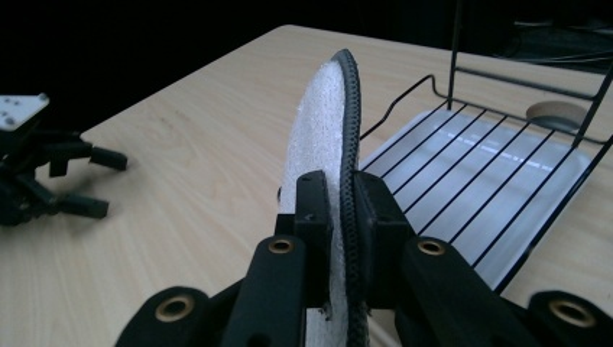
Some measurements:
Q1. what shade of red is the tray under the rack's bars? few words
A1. It's white, not red

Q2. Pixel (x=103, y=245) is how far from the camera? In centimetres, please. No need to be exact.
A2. 32

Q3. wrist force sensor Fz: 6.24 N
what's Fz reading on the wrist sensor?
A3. The wrist force sensor reads 6.24 N on Fz.

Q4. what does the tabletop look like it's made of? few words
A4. Light wood or wood-look laminate

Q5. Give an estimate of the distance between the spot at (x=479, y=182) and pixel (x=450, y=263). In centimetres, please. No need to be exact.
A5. 22

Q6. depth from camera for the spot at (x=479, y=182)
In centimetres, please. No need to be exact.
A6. 25

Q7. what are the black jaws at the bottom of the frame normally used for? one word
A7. Gripping

